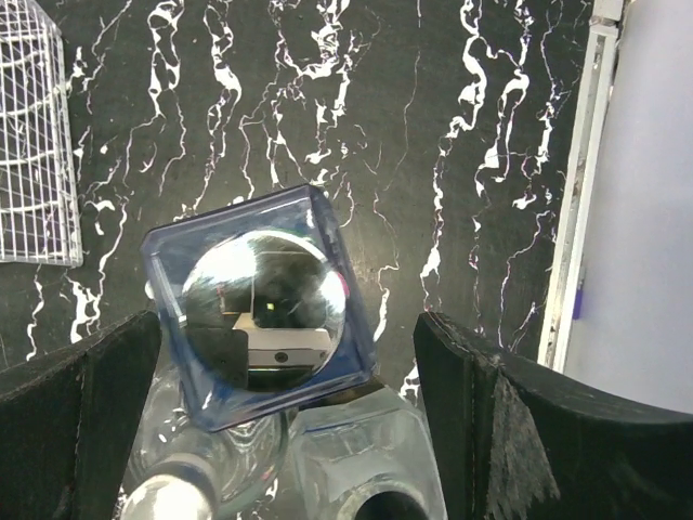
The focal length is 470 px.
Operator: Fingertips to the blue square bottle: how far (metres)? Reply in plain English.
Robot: Measured from the fingertips, the blue square bottle is 0.029 m away.
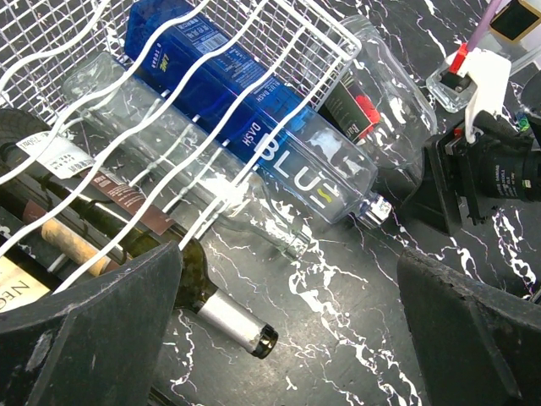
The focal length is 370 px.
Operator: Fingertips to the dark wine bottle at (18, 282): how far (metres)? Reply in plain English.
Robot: Measured from the fingertips, the dark wine bottle at (18, 282) is 0.220 m away.
